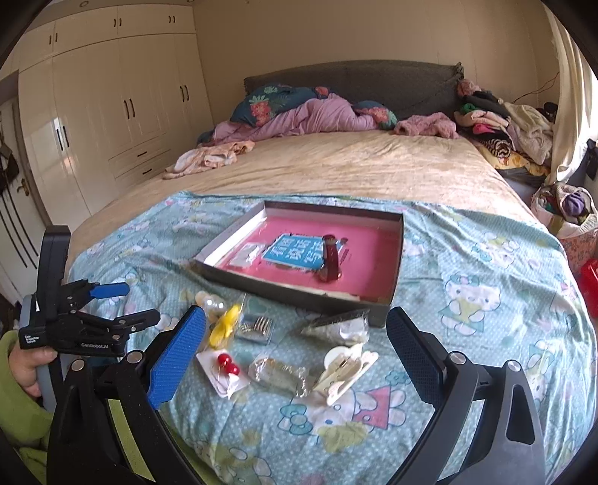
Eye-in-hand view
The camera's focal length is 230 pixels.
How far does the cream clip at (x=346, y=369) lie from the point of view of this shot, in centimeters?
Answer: I'd estimate 19.4 cm.
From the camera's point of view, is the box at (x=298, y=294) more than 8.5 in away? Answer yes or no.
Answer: yes
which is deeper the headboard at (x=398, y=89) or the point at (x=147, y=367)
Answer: The headboard at (x=398, y=89) sits farther back.
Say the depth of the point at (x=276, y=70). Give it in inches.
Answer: About 77.9 in.
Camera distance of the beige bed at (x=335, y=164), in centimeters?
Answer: Somewhere near 80.3 cm.
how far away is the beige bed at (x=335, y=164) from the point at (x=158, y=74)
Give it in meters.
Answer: roughly 2.501 m
